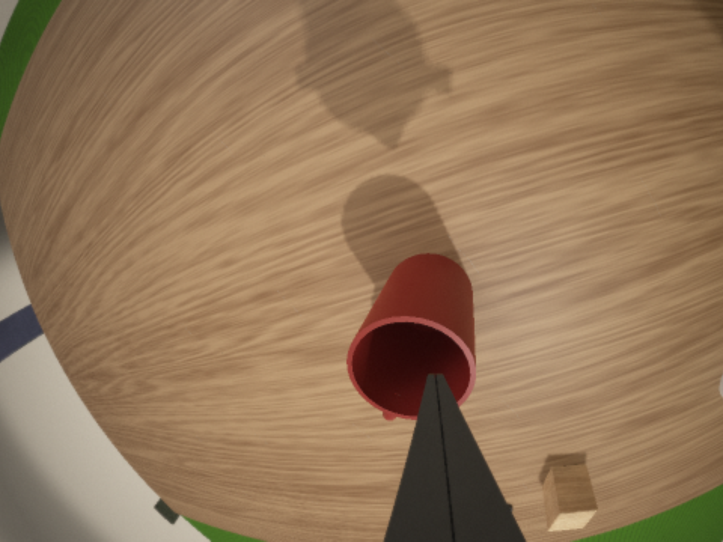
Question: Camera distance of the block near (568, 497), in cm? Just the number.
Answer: 24.3

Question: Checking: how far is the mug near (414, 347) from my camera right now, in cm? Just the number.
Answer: 24.5

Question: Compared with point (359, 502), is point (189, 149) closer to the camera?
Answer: Yes.

